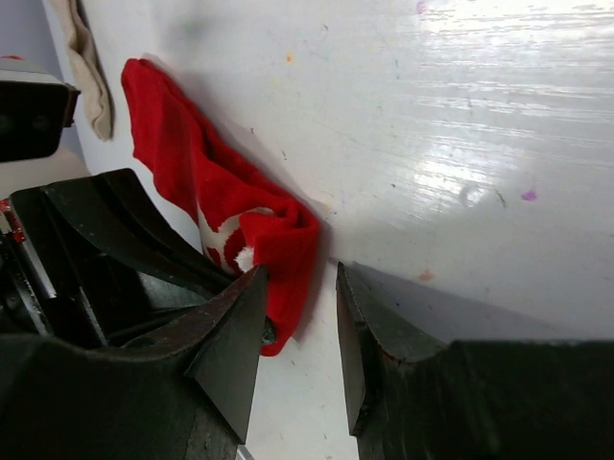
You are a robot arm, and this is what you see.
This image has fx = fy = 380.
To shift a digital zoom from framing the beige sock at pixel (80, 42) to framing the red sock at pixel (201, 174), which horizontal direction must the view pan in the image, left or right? right
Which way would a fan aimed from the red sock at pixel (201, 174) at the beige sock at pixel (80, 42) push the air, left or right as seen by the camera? left
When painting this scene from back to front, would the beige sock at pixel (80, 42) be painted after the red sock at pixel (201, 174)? no
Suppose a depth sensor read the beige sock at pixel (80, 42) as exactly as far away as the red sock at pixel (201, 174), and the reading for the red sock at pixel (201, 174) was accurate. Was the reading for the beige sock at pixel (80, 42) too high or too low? too low
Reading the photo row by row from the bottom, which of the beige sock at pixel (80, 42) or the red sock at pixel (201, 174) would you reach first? the red sock
